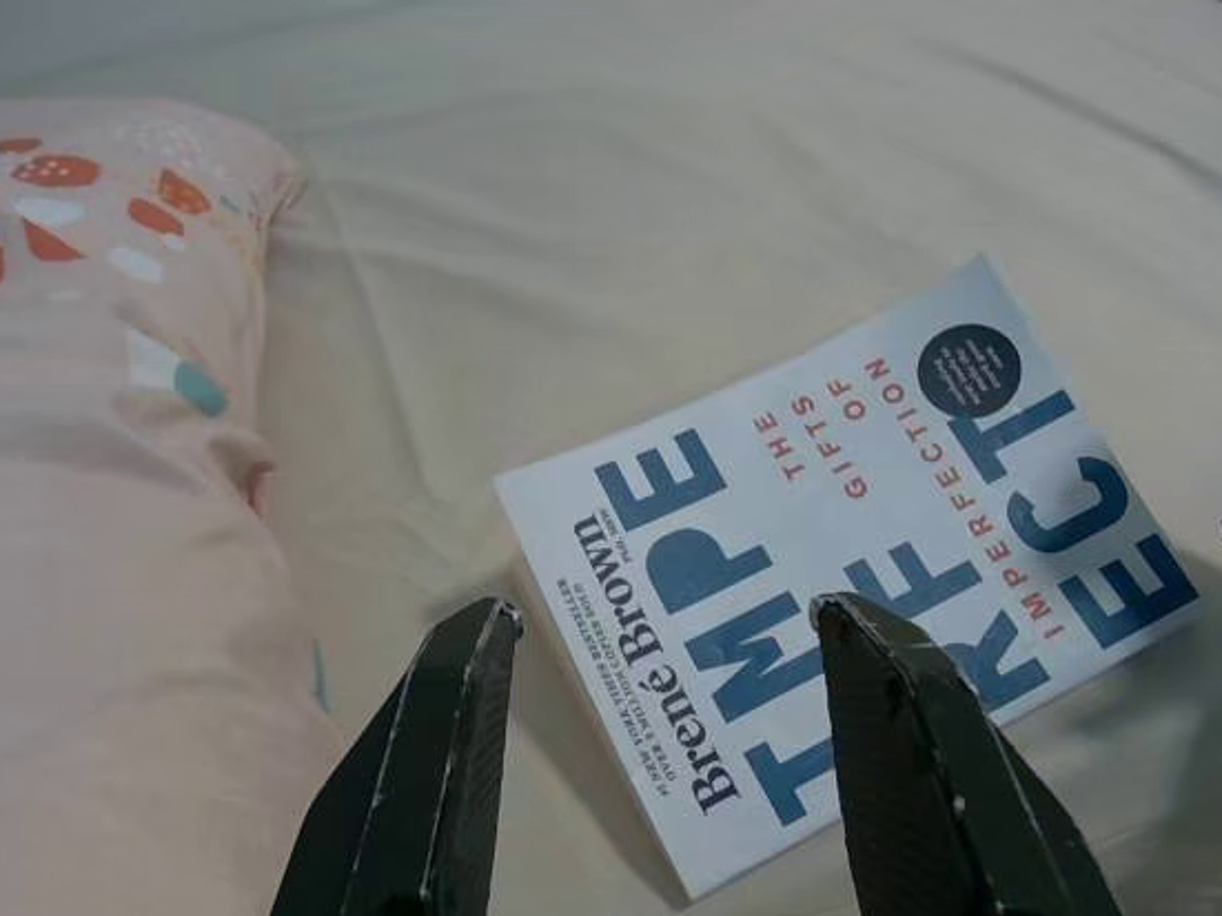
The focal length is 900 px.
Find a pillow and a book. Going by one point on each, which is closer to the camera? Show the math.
Pillow: at (111, 744), depth: about 21.6 cm
Book: at (914, 466), depth: about 31.6 cm
Comparison: 21.6 < 31.6
Answer: pillow
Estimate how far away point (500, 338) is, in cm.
45.8
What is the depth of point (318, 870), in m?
0.068
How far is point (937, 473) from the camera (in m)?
0.315
